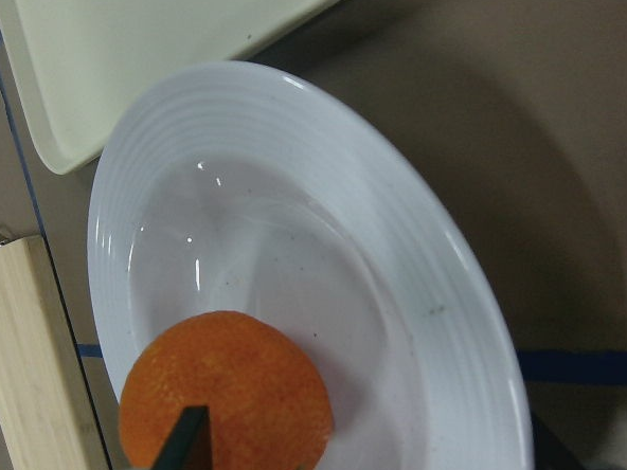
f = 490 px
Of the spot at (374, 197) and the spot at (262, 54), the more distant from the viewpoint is the spot at (262, 54).
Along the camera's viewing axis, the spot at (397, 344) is 160mm out.
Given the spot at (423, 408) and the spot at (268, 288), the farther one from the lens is the spot at (268, 288).
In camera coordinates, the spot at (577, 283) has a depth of 131mm.
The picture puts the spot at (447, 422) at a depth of 134mm.
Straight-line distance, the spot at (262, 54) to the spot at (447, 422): 145mm.
